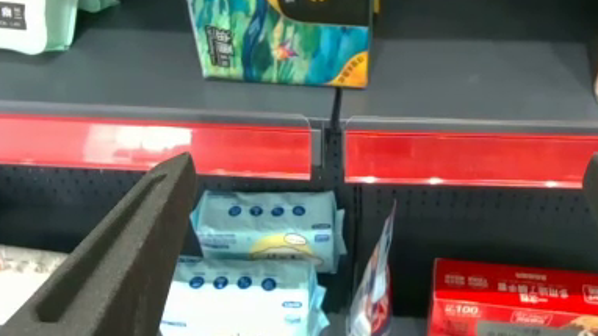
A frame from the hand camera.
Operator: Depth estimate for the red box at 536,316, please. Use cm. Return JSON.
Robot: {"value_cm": 58.7}
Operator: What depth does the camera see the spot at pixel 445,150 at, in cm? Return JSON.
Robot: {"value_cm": 38.0}
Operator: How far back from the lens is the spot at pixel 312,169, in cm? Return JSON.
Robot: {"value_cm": 40.6}
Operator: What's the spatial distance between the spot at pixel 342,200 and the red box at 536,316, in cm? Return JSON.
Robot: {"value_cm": 30.7}
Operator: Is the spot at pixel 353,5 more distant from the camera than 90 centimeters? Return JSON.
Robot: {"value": false}
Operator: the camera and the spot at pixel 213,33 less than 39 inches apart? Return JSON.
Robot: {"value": true}
